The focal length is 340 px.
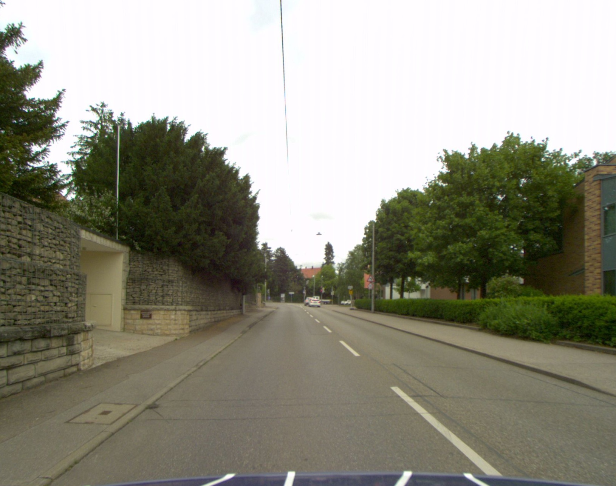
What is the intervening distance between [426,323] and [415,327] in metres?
2.02

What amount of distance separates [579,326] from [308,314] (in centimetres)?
1762

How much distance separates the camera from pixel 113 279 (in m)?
11.7

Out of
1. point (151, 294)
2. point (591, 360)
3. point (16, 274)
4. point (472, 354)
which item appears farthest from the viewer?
point (151, 294)

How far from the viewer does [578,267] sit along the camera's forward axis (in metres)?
19.8

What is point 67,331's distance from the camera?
6.06m

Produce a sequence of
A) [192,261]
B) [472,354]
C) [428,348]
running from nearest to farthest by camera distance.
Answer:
[472,354]
[428,348]
[192,261]

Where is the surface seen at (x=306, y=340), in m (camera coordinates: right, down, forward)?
(-0.10, 3.44, 11.66)

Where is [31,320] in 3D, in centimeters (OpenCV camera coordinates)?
(-449, 125, 522)

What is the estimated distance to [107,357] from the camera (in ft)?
26.6

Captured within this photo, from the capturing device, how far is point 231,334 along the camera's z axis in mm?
14718

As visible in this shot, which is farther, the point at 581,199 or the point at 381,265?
the point at 381,265

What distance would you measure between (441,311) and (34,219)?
19469 mm

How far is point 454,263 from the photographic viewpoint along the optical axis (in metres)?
20.5

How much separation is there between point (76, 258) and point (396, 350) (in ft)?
27.5

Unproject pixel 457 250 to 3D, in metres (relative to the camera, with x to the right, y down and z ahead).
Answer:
(8.41, 0.55, 20.16)

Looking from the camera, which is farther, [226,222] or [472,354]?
[226,222]

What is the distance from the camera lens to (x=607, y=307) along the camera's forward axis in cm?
976

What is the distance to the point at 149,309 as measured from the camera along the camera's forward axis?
1181 cm

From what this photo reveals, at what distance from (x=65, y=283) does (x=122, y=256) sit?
20.0ft

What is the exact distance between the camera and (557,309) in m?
11.4

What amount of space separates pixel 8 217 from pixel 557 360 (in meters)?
11.8

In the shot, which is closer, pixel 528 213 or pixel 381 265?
pixel 528 213
